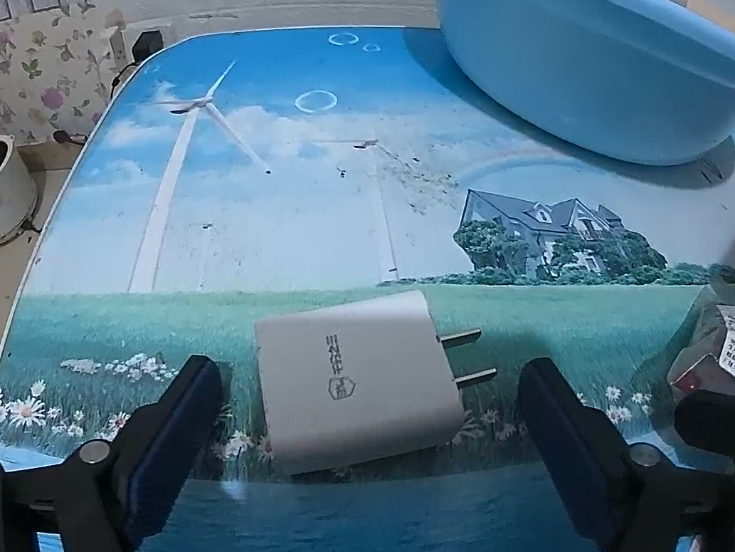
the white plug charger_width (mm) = 44
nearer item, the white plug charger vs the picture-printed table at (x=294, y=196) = white plug charger
